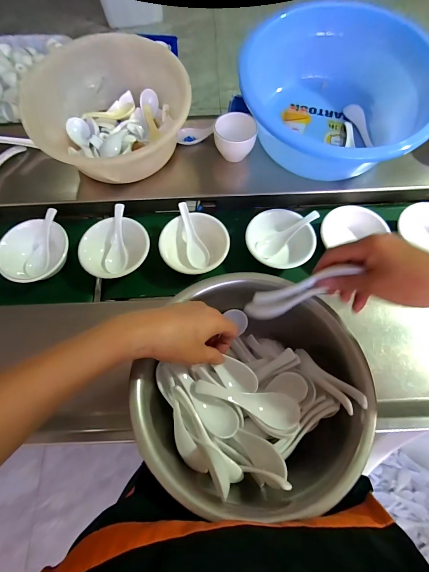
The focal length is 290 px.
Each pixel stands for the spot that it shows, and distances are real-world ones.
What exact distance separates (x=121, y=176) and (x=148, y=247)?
0.13m

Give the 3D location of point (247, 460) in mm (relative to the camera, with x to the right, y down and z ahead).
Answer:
(36, 189, 313)

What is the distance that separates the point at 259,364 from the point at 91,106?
0.58 meters

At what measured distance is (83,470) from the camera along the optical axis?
113.7 cm

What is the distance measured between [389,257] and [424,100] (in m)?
0.40

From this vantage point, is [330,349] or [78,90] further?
[78,90]

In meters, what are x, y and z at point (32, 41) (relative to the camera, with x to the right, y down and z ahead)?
(-0.929, -1.246, 1.472)

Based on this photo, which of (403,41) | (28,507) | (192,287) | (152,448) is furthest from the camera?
(28,507)

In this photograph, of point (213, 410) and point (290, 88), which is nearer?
point (213, 410)

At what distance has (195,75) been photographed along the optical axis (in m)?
2.09

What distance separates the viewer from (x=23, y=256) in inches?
19.57

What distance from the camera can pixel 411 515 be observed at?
993 millimetres

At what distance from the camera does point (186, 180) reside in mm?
577

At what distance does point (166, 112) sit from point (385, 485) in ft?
4.40

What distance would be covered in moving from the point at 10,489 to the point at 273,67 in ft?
5.00

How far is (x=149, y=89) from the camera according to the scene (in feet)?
1.75

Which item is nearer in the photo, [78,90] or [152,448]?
[152,448]

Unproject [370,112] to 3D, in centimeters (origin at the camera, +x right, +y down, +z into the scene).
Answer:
(30.5, -34.0, 56.5)

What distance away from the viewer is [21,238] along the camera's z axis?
492 mm

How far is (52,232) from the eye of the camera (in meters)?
0.49

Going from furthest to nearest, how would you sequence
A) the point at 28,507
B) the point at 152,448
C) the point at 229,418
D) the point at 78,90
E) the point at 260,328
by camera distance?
the point at 28,507 → the point at 78,90 → the point at 260,328 → the point at 229,418 → the point at 152,448

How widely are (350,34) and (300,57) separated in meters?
0.08

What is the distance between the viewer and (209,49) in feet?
6.98
